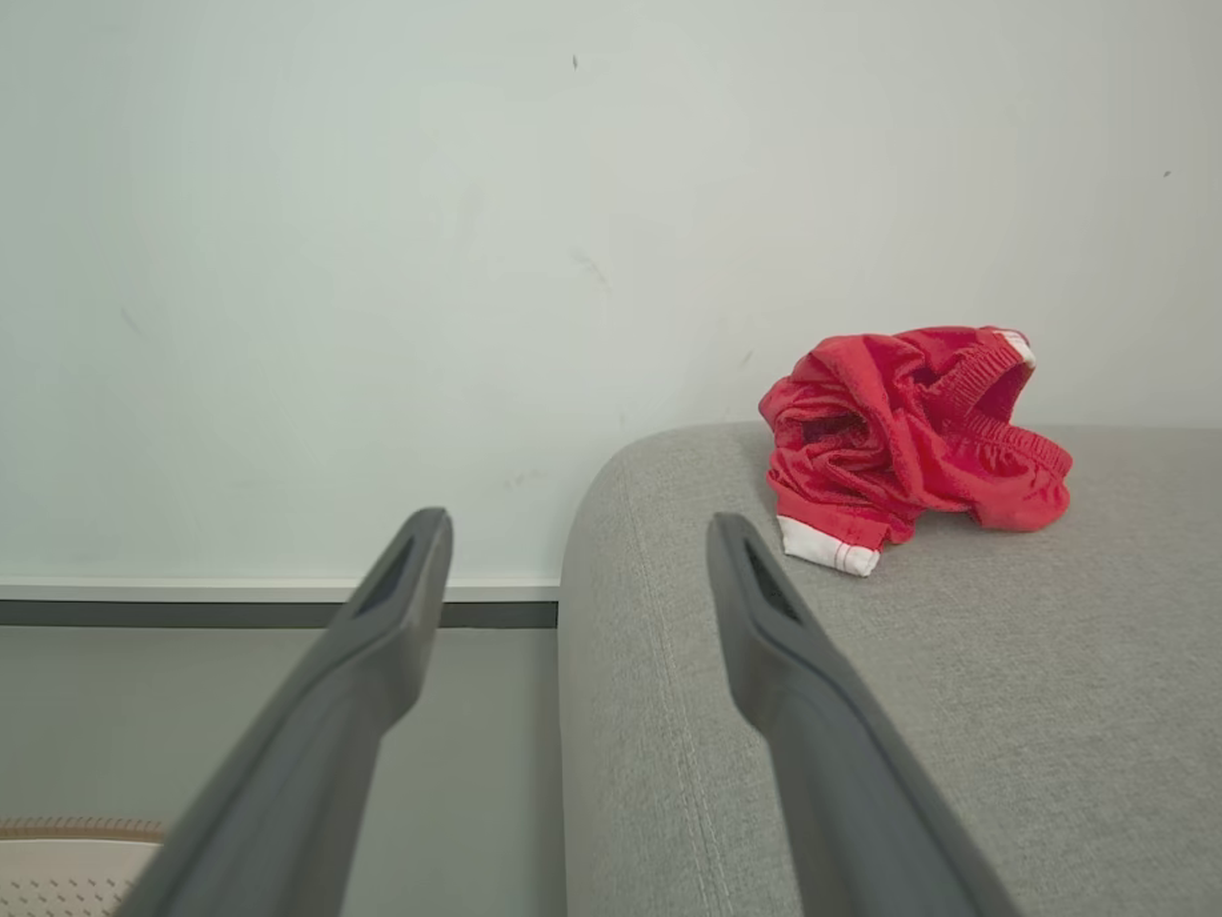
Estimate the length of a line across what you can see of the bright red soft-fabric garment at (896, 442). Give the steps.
Actual span ~ 14.4 cm
Endpoints: (768, 477), (1010, 413)
Apparent span = sqrt((1010 - 768)**2 + (477 - 413)**2) = 250 px
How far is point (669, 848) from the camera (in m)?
0.259
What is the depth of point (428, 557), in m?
0.095
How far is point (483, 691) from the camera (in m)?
0.724
